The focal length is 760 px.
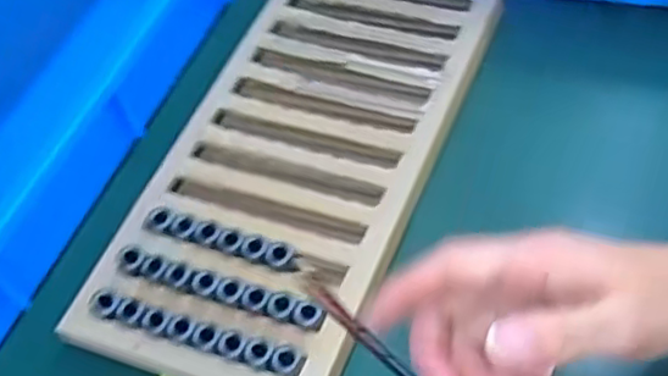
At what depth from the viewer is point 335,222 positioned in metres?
0.50

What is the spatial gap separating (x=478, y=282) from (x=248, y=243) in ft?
0.66

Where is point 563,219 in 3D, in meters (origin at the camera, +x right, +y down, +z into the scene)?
(0.193, 0.026, 0.624)

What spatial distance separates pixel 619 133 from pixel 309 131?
0.784ft

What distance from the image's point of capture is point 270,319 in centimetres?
46.6

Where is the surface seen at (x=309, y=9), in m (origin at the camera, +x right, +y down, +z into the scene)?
(-0.018, -0.140, 0.621)

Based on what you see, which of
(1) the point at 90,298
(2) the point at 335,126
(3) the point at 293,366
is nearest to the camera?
(3) the point at 293,366

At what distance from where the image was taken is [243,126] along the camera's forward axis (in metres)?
0.56

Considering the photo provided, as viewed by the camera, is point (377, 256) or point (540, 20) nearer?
point (377, 256)

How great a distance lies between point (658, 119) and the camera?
55.7 cm

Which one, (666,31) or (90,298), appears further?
(666,31)

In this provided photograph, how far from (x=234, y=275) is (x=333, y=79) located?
174 millimetres

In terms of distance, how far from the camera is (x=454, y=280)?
334mm

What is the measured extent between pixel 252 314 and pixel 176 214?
93 millimetres

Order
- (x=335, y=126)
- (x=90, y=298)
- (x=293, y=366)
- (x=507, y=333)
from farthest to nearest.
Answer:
(x=335, y=126) > (x=90, y=298) > (x=293, y=366) > (x=507, y=333)

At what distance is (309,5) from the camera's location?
624 millimetres

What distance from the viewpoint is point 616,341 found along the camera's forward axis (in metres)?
0.30

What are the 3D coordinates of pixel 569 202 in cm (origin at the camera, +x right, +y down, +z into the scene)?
(19.5, 1.1, 61.7)

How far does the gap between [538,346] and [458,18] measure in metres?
0.36

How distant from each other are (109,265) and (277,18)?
234 millimetres

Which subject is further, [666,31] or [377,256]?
[666,31]

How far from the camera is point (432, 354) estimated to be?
34.2 centimetres

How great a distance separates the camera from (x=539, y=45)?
588 mm
